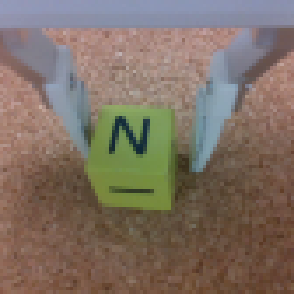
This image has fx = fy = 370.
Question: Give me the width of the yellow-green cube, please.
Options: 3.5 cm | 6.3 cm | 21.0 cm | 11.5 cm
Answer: 3.5 cm

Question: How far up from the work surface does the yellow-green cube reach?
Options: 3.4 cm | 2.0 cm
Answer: 3.4 cm

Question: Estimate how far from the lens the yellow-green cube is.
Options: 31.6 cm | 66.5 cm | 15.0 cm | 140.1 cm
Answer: 15.0 cm

